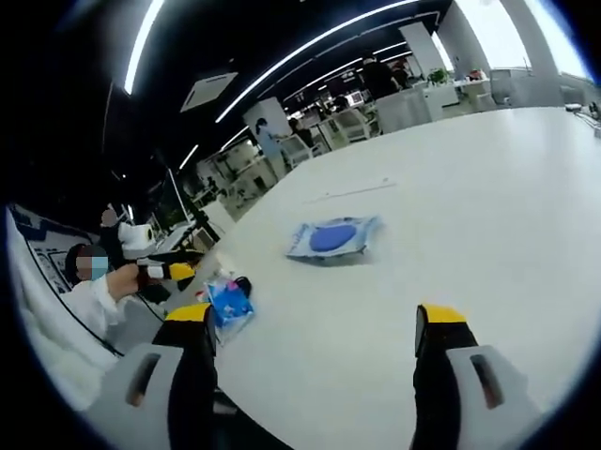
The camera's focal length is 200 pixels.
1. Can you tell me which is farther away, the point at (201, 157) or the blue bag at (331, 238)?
The farther one is the point at (201, 157).
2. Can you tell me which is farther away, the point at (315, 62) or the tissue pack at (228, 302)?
The farther one is the point at (315, 62).
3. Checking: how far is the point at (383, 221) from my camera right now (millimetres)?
Somewhere near 385 mm.
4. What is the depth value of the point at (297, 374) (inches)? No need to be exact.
8 in.
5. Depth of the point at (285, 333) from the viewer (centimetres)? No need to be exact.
The depth is 27 cm.
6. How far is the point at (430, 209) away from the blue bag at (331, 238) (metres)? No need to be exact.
About 0.21 m apart.
